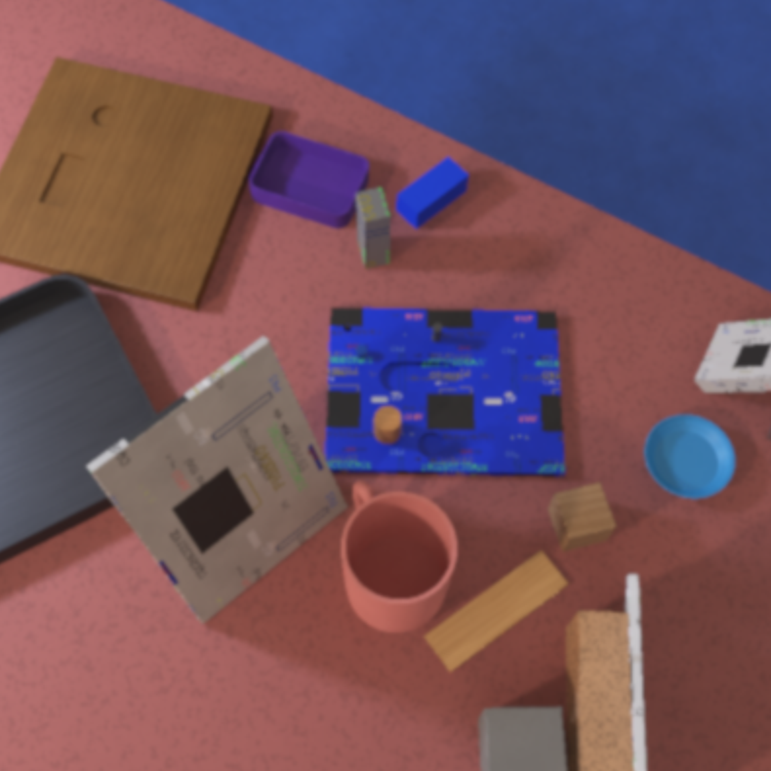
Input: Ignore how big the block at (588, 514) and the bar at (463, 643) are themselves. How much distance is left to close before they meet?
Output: 14 millimeters
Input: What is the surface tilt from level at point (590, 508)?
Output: 0 degrees
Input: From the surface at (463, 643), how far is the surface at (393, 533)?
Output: 100 millimeters
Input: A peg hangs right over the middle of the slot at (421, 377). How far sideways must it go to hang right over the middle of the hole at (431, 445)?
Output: 62 millimeters
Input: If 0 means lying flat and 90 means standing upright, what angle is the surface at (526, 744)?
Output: 0 degrees
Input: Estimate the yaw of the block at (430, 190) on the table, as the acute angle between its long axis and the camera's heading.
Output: 47 degrees
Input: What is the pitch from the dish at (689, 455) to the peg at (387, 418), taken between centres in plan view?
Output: 246 millimeters
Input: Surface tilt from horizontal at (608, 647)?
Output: 0 degrees
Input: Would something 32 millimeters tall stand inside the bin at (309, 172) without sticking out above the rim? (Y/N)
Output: N
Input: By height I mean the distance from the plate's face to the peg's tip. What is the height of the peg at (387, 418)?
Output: 29 millimeters
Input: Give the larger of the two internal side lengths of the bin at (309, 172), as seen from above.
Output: 92 millimeters
